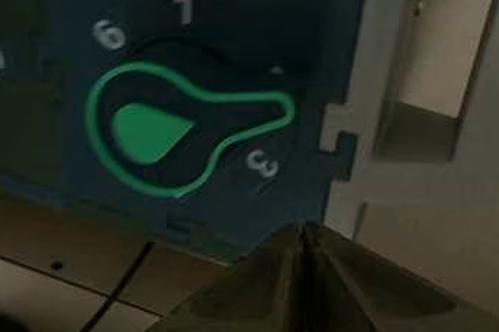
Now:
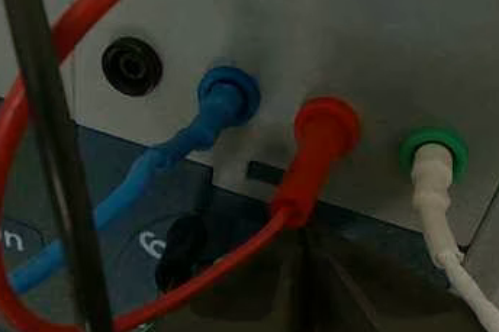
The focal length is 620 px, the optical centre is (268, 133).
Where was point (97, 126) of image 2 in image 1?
out of view
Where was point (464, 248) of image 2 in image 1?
out of view
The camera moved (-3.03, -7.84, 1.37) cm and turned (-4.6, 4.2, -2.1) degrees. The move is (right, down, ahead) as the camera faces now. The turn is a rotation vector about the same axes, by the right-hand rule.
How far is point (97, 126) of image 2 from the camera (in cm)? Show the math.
In image 1: out of view, so can't triangulate
Depth ≈ 15.4 cm
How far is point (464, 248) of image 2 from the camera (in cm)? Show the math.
In image 1: out of view, so can't triangulate
Depth ≈ 14.2 cm
